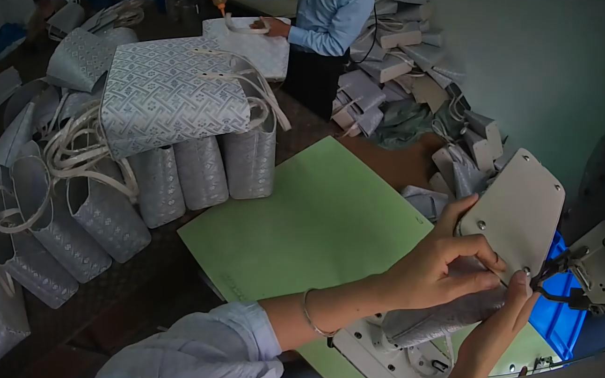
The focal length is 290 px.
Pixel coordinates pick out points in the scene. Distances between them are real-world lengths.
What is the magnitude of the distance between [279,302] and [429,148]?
6.391 feet

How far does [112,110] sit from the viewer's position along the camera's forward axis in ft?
1.263

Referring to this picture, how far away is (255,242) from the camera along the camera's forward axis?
741 millimetres

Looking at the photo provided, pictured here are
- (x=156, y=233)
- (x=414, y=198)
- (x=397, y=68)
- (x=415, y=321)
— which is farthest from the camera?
(x=397, y=68)

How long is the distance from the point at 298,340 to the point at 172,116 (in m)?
0.389

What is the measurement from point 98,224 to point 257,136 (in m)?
0.379

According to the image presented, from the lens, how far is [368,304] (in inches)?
10.92

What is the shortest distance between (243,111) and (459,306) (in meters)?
0.444

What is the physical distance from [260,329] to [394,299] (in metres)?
0.165

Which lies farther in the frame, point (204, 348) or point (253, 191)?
point (253, 191)

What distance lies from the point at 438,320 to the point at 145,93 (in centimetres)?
56.4

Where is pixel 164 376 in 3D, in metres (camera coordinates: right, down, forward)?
(-0.097, 0.127, 0.150)

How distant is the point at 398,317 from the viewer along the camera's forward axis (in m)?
0.392

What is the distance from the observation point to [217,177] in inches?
26.02

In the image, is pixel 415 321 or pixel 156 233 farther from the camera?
pixel 156 233

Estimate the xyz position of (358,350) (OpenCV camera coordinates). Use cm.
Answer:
(12.8, 36.7, 57.6)

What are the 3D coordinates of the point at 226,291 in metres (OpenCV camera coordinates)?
(-0.185, 0.246, 0.648)

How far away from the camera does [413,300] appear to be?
248mm

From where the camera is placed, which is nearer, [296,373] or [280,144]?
[296,373]

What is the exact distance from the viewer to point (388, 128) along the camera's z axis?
2109 millimetres

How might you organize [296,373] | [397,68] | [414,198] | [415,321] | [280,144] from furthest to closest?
[397,68]
[414,198]
[280,144]
[296,373]
[415,321]

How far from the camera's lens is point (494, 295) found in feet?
0.786

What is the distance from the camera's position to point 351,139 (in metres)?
2.133
